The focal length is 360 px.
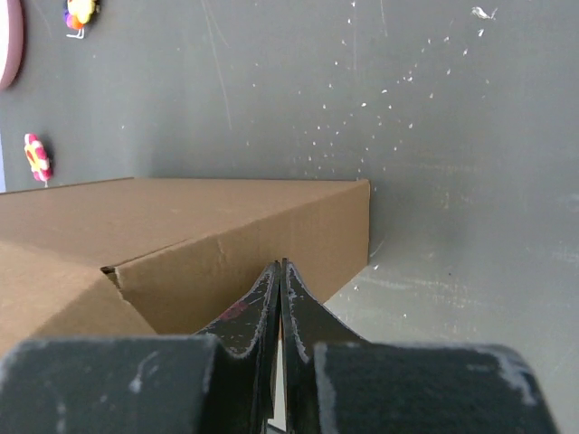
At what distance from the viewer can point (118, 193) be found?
0.241 meters

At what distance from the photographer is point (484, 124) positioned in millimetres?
201

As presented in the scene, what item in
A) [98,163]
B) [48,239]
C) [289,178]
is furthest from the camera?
[98,163]

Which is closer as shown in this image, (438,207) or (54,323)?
(54,323)

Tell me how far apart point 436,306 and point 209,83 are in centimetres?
26.4

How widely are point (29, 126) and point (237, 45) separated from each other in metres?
0.454

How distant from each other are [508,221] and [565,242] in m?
0.028

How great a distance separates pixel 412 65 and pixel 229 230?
0.551ft

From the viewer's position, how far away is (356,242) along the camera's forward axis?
23.0 cm

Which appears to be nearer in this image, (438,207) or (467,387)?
(467,387)

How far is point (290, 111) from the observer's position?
0.275 metres

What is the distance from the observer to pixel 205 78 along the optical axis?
1.067ft

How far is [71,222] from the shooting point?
0.154 metres

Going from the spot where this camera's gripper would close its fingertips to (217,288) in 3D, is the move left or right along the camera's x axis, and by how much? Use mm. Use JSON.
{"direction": "left", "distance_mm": 22}

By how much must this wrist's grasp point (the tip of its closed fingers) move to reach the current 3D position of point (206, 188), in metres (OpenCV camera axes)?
(-0.053, -0.042, 0.092)

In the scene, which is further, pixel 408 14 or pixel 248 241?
pixel 408 14

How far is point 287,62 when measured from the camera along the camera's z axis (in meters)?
0.273

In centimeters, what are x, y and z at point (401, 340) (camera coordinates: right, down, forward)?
(7.6, 8.2, 24.0)

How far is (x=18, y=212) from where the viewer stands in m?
0.183

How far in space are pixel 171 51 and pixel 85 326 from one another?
1.100ft

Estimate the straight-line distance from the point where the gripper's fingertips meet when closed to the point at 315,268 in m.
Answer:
0.041

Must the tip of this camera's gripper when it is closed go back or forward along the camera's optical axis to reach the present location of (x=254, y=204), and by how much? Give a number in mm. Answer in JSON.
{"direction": "forward", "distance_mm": 23}

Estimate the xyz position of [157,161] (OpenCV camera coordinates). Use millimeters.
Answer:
(-140, -63, 378)

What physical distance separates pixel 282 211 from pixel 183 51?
26.4 centimetres

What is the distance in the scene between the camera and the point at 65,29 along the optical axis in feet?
1.529

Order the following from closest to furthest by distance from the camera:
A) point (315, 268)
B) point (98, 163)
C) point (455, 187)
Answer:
1. point (315, 268)
2. point (455, 187)
3. point (98, 163)

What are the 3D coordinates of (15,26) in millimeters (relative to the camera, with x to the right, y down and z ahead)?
(-402, -284, 516)
